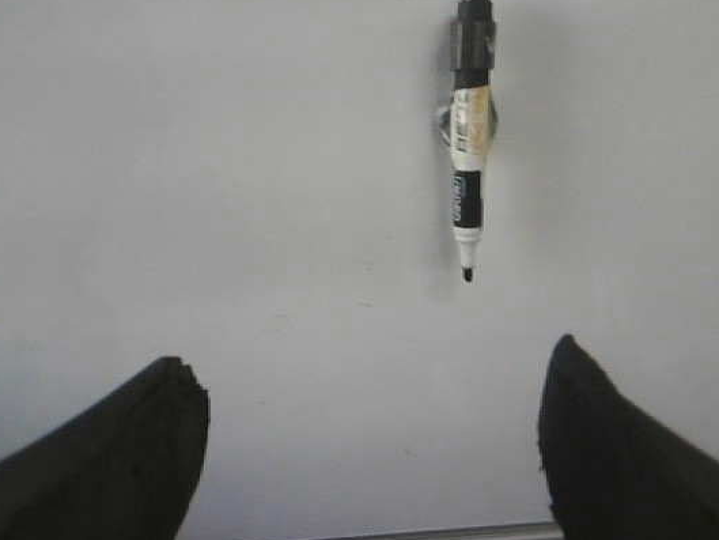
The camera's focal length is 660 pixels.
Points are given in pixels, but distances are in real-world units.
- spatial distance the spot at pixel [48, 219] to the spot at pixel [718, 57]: 34.7 cm
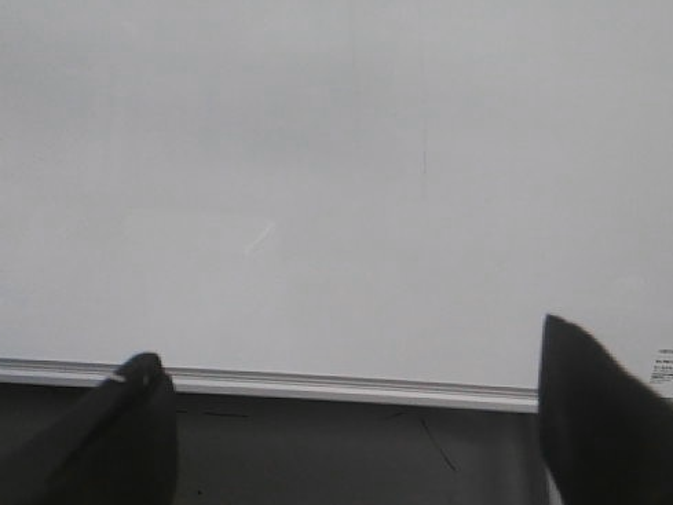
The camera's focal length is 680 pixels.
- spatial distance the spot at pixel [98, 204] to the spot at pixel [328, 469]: 79.6 cm
